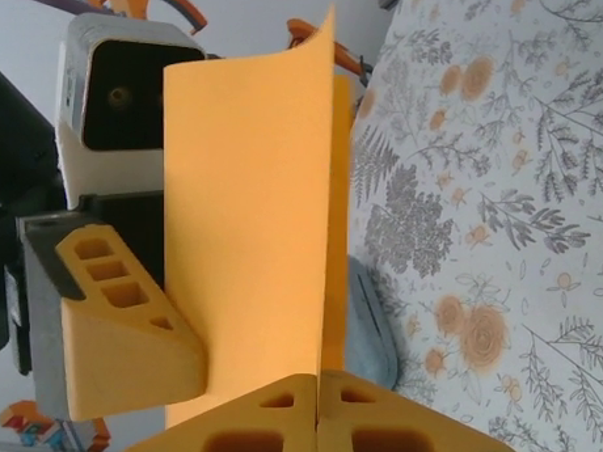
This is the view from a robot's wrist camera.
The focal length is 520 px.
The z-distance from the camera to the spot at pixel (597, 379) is 27.5 cm.
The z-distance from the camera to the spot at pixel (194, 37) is 65.1 cm.
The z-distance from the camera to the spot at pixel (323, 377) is 8.7 cm.
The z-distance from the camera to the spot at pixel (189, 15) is 64.2 cm.
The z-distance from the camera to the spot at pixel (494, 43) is 42.6 cm.
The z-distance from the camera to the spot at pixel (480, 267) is 38.1 cm.
